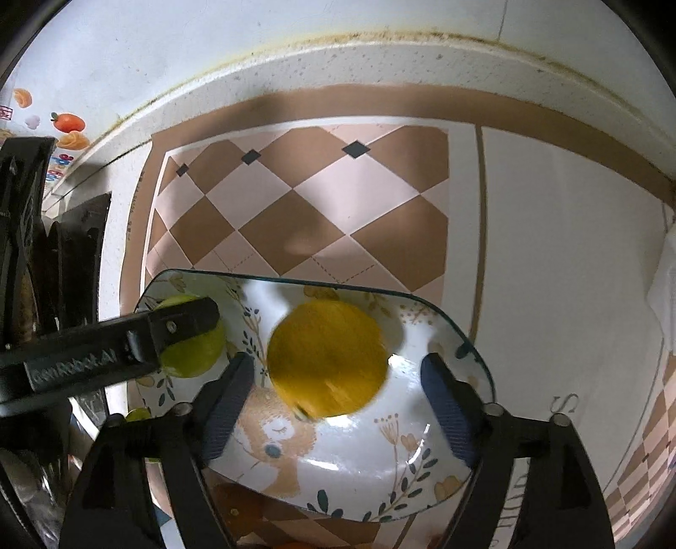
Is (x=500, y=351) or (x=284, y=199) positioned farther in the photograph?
(x=284, y=199)

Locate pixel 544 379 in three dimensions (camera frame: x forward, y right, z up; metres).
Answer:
(0.121, 0.135, -0.060)

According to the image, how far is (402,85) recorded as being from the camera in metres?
0.14

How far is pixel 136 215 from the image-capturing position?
217 millimetres

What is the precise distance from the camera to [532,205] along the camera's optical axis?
0.410ft

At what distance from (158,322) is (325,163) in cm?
13.9

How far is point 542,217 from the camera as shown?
123 mm

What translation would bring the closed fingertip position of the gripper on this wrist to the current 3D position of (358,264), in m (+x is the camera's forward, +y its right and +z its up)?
(0.025, 0.012, 0.050)

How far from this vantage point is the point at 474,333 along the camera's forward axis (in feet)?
0.45

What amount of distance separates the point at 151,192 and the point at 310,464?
0.957 ft

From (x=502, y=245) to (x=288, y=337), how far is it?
129mm

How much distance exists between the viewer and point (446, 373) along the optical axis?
0.09m

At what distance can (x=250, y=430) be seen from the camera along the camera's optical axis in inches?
6.53

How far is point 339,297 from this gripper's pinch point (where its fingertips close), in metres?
0.03

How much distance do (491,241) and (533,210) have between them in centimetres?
4.0

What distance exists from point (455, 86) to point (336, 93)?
0.295ft

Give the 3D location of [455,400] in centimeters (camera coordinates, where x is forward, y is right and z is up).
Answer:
(7.8, 4.1, -3.9)

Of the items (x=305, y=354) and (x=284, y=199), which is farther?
(x=284, y=199)

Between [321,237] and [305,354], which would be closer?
[305,354]

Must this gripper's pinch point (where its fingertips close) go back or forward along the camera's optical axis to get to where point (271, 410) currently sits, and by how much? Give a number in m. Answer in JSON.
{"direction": "forward", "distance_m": 0.032}

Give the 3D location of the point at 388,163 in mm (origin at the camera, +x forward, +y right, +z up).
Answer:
(150, 33, 78)

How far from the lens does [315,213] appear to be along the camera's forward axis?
16.2 centimetres

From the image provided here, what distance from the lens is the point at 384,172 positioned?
0.15m

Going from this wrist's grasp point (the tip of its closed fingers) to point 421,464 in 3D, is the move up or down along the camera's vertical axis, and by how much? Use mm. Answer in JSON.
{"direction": "down", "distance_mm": 75}

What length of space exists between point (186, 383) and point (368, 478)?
161mm
